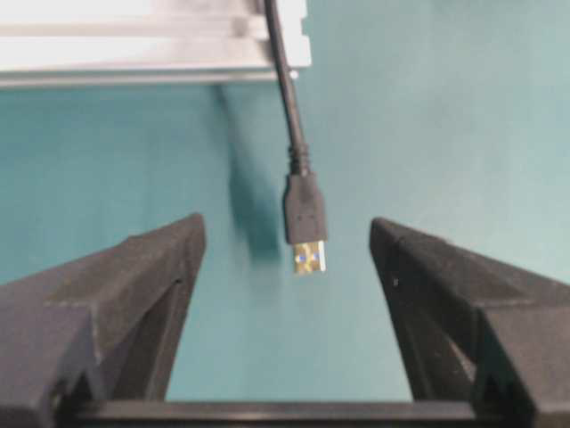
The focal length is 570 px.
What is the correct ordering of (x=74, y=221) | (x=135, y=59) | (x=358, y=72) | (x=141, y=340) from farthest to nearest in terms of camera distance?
(x=358, y=72) → (x=74, y=221) → (x=135, y=59) → (x=141, y=340)

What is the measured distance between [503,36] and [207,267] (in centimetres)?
18.5

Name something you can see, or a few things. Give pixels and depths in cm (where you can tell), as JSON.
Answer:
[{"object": "wire", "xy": [305, 223]}, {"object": "teal table", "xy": [444, 115], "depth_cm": 27.2}]

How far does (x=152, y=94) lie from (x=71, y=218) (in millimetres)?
62

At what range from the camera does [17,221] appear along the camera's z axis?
0.225 meters

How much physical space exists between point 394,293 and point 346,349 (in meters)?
0.116

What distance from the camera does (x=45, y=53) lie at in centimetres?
20.1

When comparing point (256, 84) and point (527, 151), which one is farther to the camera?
point (527, 151)

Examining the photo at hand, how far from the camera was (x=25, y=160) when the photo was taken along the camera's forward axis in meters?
0.226

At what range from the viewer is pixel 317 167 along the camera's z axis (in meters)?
0.256

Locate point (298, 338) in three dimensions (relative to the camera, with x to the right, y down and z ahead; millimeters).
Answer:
(11, 57, 251)

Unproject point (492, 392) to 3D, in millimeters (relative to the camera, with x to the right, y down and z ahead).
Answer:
(35, 29, 90)

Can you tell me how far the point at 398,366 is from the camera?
26.2cm

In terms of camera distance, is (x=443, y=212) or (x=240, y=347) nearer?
(x=240, y=347)

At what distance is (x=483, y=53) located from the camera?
0.912 feet

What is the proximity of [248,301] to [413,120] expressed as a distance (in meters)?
0.114

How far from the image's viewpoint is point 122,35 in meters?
0.211

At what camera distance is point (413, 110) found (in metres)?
0.268
